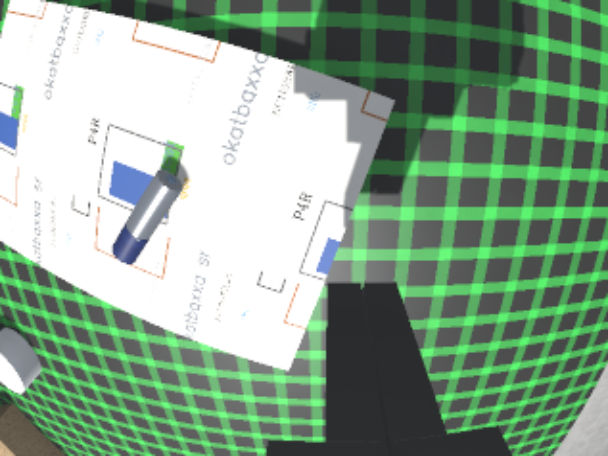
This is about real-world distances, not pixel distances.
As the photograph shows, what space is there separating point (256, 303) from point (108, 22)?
157mm

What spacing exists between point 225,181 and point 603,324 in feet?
0.92

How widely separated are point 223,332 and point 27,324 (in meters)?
0.20

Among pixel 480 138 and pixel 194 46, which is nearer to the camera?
pixel 194 46

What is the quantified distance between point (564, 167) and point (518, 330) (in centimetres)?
11.0

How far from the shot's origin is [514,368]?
0.698 ft

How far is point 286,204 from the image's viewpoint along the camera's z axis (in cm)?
15.8

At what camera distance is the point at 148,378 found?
0.778 feet

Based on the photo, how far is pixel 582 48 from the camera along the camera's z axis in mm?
133

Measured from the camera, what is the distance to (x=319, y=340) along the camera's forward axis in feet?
0.68

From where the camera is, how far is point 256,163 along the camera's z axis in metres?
0.15

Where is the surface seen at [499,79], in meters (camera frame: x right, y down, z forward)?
(0.096, -0.072, 0.146)

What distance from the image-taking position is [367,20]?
14.2 cm

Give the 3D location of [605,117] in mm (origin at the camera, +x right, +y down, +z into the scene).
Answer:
(172, -59, 145)

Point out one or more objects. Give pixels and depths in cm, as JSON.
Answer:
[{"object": "cap", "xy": [12, 361], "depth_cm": 22.2}, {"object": "battery", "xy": [146, 217], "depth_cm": 15.0}, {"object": "book", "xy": [190, 121], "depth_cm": 14.7}]

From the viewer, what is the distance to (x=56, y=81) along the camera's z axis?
0.14 meters
